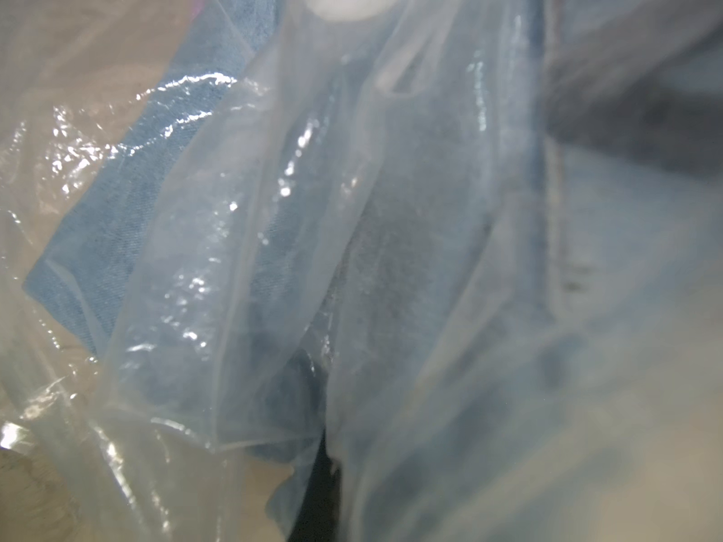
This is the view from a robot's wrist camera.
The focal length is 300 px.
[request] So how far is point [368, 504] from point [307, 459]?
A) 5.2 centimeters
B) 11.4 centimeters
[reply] B) 11.4 centimeters
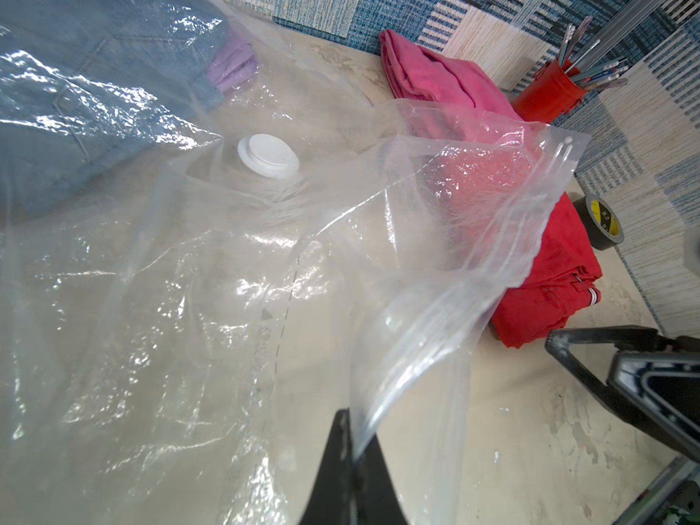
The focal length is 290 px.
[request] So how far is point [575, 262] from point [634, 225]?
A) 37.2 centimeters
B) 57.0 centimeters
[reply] A) 37.2 centimeters
